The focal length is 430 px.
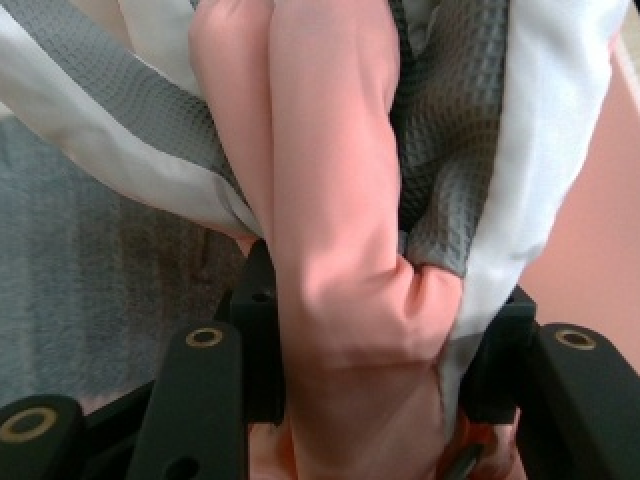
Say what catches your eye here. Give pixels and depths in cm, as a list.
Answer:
- grey waffle-textured cloth [445,151]: 7.4 cm

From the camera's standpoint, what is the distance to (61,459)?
2.04 inches

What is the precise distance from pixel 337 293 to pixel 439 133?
0.105 ft

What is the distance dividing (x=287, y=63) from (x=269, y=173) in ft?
0.059

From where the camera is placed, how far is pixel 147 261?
0.566ft

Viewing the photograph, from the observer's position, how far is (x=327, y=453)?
77 millimetres

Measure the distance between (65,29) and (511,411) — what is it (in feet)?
0.354

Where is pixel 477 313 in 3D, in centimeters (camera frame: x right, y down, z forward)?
(2.6, 1.2, 7.2)

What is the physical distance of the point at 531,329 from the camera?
7.6 centimetres

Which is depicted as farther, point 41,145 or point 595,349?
point 41,145

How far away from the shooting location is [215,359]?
6.7cm

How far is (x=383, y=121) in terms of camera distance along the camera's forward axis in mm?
67

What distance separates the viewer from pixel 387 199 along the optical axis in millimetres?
68

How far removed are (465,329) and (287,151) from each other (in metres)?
0.042

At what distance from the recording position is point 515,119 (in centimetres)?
6.4

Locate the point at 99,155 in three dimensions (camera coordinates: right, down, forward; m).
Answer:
(-0.041, -0.016, 0.081)

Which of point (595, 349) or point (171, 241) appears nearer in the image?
point (595, 349)
